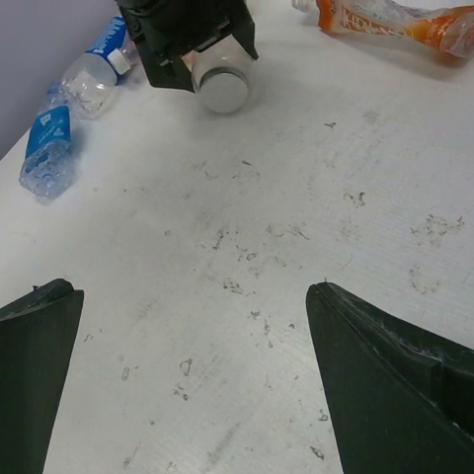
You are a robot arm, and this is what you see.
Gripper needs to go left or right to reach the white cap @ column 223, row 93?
Right.
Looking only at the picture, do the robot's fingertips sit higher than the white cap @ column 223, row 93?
No.
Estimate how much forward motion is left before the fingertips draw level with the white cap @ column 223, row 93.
34.0 centimetres.
